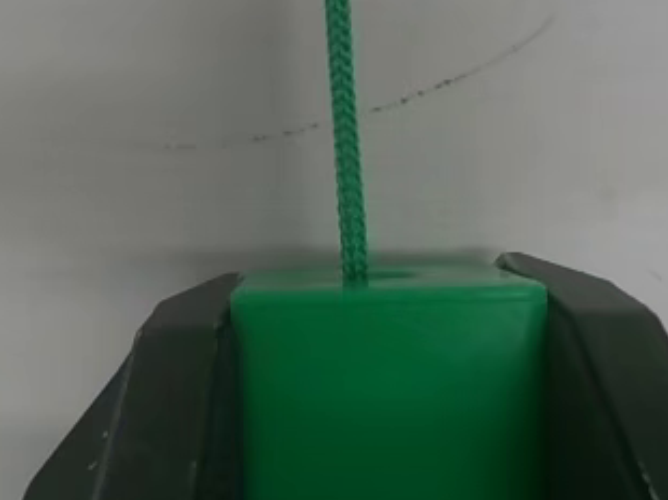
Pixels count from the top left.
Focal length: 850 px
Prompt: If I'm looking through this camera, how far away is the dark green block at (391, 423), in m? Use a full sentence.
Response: Along the camera's viewing axis, the dark green block at (391, 423) is 0.077 m out.

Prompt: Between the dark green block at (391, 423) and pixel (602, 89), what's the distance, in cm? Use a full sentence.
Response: In the real scene, the dark green block at (391, 423) and pixel (602, 89) are separated by 5.4 cm, point to point.

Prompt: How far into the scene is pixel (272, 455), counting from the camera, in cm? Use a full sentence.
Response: The estimated depth of pixel (272, 455) from the camera is 7.8 cm.

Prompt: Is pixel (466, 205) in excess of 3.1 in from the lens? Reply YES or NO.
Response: YES.

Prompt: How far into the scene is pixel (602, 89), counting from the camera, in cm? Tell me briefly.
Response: In camera coordinates, pixel (602, 89) has a depth of 10.6 cm.

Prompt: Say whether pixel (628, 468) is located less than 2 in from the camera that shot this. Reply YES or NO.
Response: NO.

